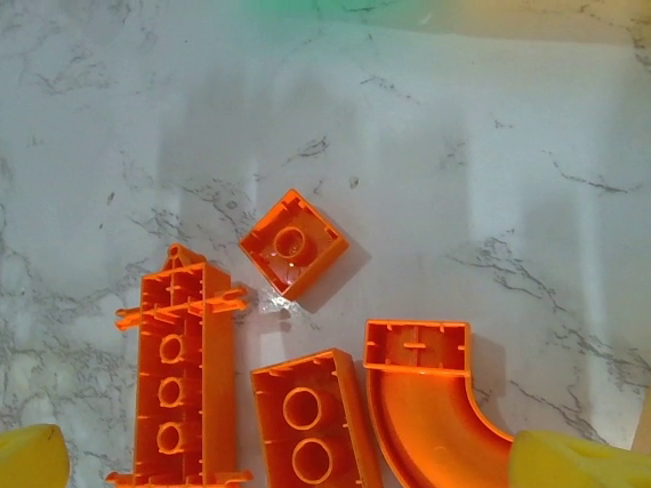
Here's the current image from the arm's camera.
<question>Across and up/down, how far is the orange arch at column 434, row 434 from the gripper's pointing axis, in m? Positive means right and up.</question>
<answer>[+0.044, -0.027]</answer>
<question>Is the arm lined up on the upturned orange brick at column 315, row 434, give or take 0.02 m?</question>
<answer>no</answer>
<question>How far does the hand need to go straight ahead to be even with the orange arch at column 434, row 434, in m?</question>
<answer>0.033</answer>
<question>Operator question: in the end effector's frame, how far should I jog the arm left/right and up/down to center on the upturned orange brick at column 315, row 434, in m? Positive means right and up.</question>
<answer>[+0.009, -0.037]</answer>
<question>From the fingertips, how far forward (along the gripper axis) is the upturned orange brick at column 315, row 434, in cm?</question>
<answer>4.4</answer>
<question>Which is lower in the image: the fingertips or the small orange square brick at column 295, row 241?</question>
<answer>the fingertips</answer>
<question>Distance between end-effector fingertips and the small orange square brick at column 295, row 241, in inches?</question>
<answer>3.9</answer>
